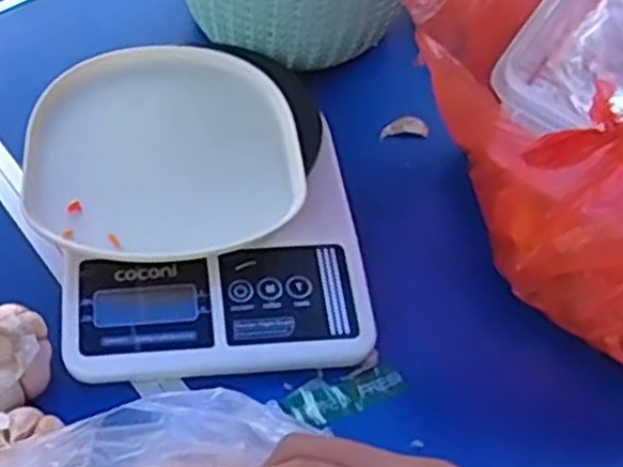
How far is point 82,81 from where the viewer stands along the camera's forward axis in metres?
0.467

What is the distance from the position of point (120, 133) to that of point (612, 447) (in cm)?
31.0

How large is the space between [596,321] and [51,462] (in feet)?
0.879

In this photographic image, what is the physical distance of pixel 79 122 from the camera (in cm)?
45.1

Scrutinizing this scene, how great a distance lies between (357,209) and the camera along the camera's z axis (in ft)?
1.774

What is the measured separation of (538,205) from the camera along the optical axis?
0.432 m

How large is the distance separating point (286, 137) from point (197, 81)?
6.8 centimetres

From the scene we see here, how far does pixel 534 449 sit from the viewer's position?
46.3 cm

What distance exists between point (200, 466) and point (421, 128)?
287 mm

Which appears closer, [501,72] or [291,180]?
[501,72]

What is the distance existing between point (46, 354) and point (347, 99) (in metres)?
0.268

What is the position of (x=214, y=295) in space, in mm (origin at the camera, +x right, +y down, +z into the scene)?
(-51, 32, 422)

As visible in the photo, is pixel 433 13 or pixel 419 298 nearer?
pixel 433 13

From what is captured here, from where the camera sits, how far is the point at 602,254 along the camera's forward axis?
1.277ft

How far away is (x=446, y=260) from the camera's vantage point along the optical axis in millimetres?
510

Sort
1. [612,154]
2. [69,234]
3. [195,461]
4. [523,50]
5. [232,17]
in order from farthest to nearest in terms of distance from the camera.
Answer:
[232,17], [523,50], [69,234], [612,154], [195,461]

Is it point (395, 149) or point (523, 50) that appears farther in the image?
point (395, 149)

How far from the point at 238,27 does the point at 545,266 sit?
24.1 centimetres

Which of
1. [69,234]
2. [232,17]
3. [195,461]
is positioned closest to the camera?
[195,461]

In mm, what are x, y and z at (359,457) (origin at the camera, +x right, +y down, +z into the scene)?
(15, 72, 268)

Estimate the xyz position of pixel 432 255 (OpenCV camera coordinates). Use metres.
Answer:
(0.072, 0.014, 0.515)

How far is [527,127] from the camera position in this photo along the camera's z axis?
1.317 ft

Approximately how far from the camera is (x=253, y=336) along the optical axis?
16.32 inches
